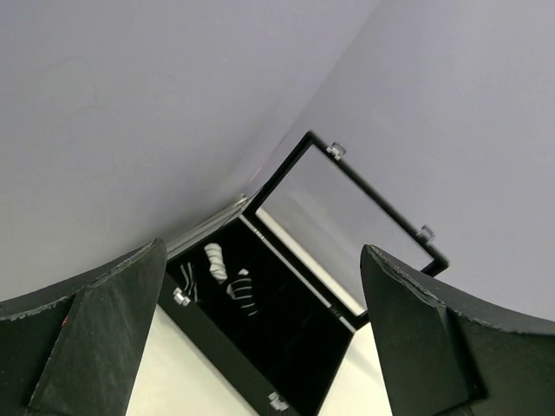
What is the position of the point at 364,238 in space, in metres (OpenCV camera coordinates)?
(0.179, 0.058, 0.688)

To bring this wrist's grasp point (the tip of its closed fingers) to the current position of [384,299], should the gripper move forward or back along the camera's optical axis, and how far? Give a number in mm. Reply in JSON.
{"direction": "back", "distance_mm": 31}

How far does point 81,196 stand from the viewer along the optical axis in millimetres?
366

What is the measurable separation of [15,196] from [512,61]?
0.745 meters

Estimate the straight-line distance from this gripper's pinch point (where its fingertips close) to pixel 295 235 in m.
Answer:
0.670

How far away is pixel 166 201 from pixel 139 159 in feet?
0.558

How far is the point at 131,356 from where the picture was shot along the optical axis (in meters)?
0.115

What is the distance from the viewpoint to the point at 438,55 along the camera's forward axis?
631 millimetres

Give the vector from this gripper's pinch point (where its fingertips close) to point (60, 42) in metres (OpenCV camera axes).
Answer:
(-0.136, -0.128, 0.071)

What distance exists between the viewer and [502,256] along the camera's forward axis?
69.8cm

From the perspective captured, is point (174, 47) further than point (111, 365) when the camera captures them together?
Yes

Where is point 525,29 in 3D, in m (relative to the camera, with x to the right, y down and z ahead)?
(0.418, -0.304, 0.563)

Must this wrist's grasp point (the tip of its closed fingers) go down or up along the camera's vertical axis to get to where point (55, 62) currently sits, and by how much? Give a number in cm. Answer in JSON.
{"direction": "up", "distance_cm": 11.8}

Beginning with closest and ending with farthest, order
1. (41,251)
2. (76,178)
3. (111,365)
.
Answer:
(111,365) → (76,178) → (41,251)

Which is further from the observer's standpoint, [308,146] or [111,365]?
[308,146]

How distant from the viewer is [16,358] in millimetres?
65

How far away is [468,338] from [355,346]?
805mm

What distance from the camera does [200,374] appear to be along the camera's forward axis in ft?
1.828

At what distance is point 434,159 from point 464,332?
703 mm

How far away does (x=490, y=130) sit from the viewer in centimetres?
63.3

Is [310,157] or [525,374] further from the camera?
[310,157]

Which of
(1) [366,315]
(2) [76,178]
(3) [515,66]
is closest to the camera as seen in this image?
(2) [76,178]

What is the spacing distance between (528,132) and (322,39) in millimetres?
410

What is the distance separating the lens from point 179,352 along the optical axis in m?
0.561

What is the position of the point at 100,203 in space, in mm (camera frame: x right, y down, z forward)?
(-211, -8, 404)

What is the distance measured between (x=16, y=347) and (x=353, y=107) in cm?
75.0

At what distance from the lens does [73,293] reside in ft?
0.285
